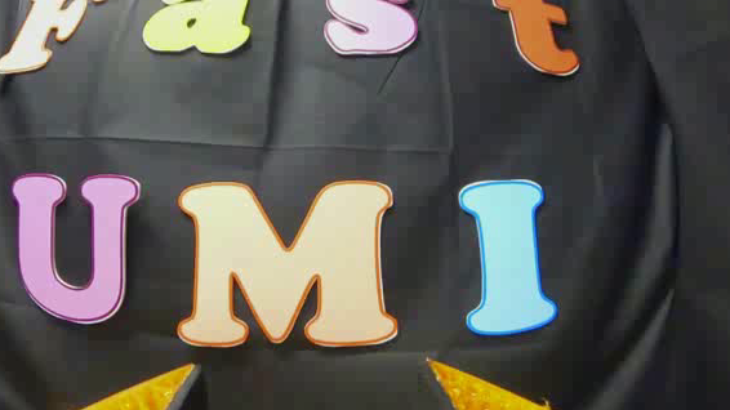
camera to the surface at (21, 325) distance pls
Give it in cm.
around 51.6 cm
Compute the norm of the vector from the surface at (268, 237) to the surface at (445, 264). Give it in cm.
around 29.0 cm
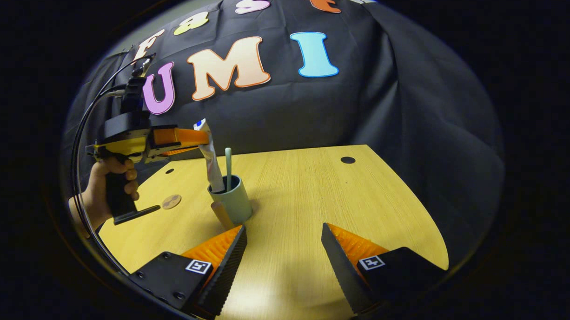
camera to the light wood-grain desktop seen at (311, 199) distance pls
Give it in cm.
around 35.0 cm
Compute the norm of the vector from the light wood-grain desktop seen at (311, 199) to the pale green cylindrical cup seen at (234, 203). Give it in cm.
around 18.2 cm
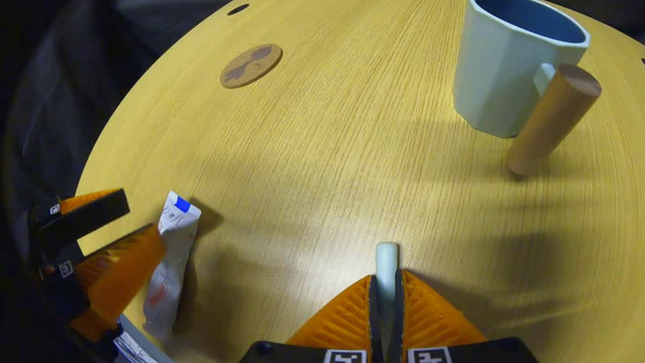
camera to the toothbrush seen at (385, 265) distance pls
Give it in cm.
around 13.7 cm
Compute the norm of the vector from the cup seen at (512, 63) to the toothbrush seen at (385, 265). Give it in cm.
around 15.0 cm
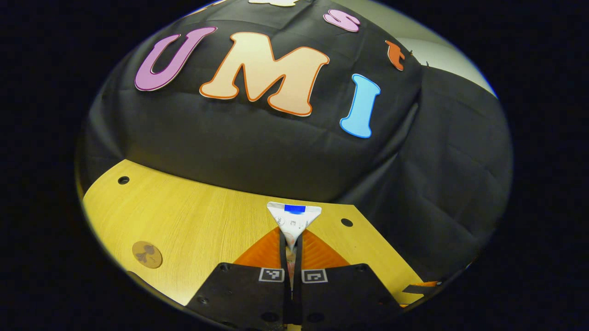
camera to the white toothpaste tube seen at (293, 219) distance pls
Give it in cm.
around 12.9 cm
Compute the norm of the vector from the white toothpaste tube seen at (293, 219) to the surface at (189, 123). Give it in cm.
around 44.1 cm
